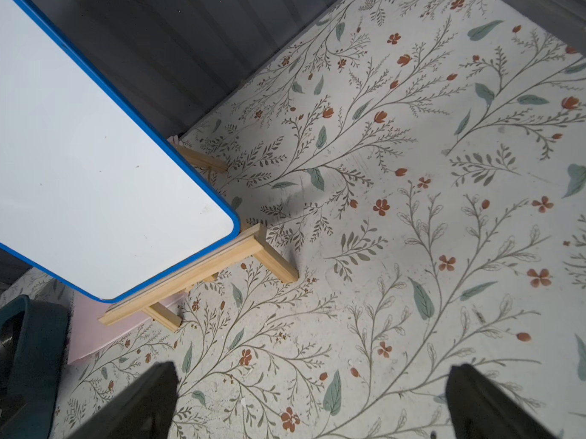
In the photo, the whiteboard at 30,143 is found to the left of the gripper.
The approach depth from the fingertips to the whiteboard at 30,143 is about 14 centimeters.
